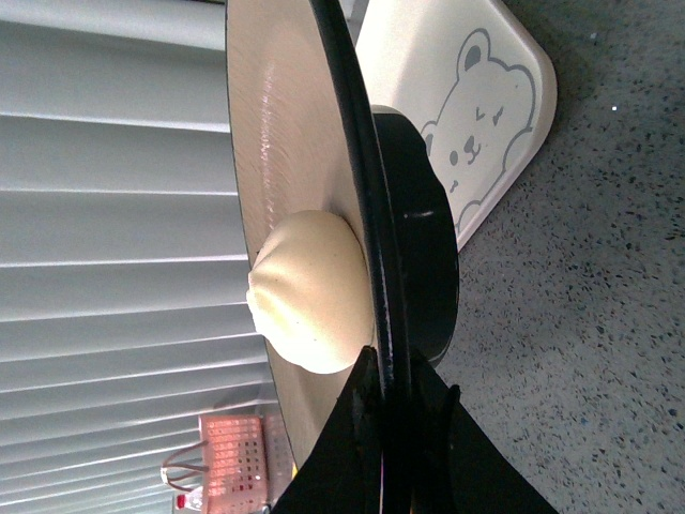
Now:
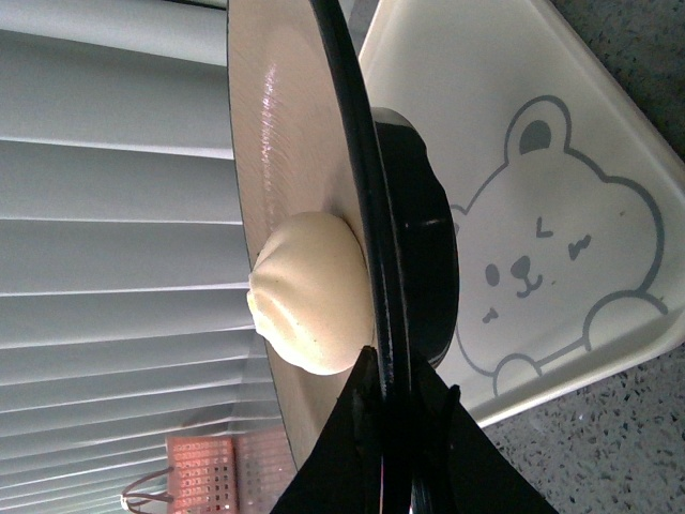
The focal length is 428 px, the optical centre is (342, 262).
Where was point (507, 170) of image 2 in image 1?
[457, 85]
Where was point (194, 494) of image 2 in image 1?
[227, 465]
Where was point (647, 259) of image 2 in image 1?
[525, 108]
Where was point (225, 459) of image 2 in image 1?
[254, 435]
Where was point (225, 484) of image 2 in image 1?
[255, 457]
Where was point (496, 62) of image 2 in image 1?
[448, 17]
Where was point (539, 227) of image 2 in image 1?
[475, 114]
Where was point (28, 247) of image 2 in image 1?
[90, 221]
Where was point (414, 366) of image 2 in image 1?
on the gripper
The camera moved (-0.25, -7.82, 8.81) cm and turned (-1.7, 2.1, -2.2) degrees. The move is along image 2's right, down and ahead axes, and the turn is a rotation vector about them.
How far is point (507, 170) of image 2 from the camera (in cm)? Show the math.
Same point in image 1: (457, 85)
Lens distortion: small
Without the rotation = (457, 85) rotated by (1.7, -2.1, 2.2) degrees = (449, 76)
Disparity in y = 76 - 170 = -94 px
Pixels from centre = 76 - 262 = -186 px
Depth = (focal length * move down - pixels from centre * move ahead) / disparity = (428 * (-7.82) - (-186) * 8.81) / (-94) = (-3346.96 - (-1638.66)) / (-94) = -1708.3 / (-94) = 18.2 cm
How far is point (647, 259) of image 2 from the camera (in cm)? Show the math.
Same point in image 1: (525, 108)
Lens distortion: small
Without the rotation = (525, 108) rotated by (1.7, -2.1, 2.2) degrees = (515, 103)
Disparity in y = 103 - 259 = -156 px
Pixels from centre = 103 - 262 = -159 px
Depth = (focal length * move down - pixels from centre * move ahead) / disparity = (428 * (-7.82) - (-159) * 8.81) / (-156) = (-3346.96 - (-1400.79)) / (-156) = -1946.17 / (-156) = 12.5 cm
